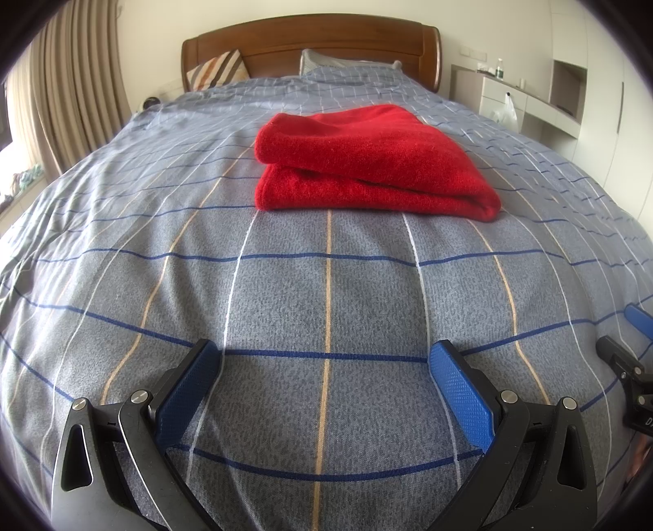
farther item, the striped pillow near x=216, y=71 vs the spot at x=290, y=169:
striped pillow near x=216, y=71
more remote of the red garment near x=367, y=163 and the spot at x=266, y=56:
spot at x=266, y=56
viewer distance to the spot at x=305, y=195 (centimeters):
15.5
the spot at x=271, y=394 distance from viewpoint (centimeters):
7.9
